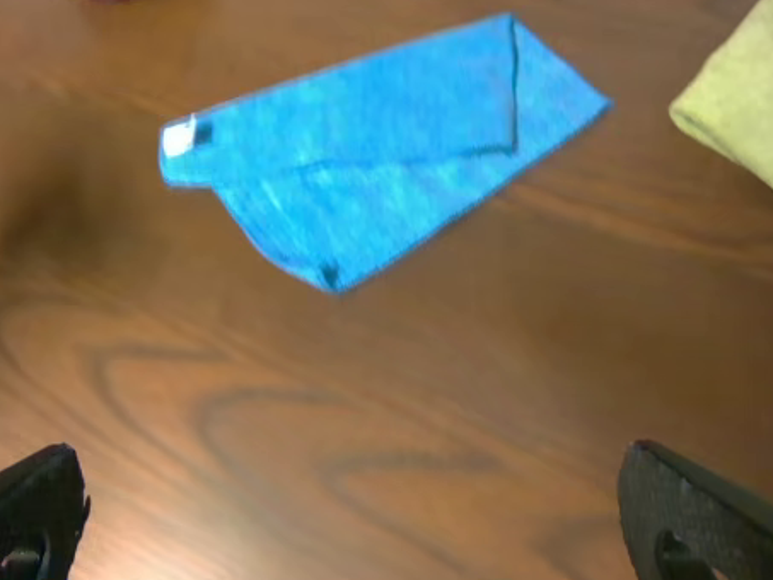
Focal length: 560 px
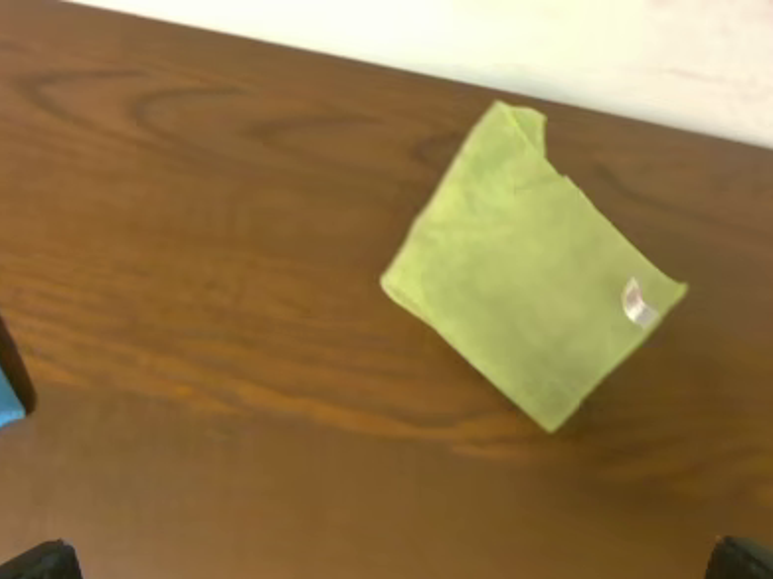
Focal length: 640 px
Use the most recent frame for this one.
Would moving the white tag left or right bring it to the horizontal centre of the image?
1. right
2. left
2
